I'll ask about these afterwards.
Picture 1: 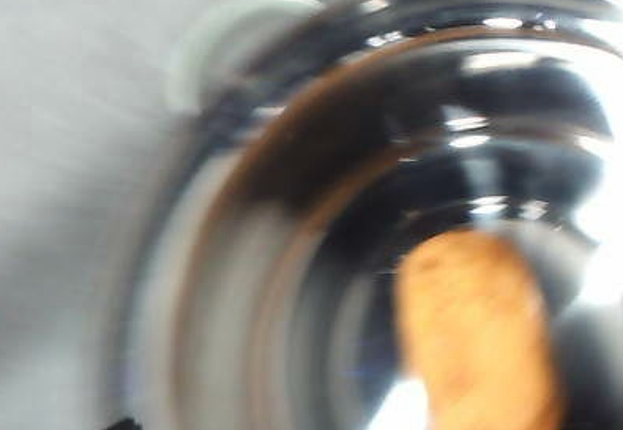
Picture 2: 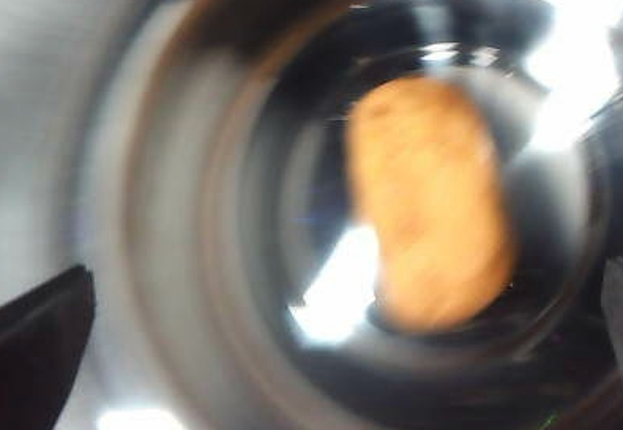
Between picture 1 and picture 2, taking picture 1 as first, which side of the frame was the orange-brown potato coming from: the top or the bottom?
The bottom
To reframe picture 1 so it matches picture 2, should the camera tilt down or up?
Down
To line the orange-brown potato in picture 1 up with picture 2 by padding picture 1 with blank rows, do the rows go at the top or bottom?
Bottom
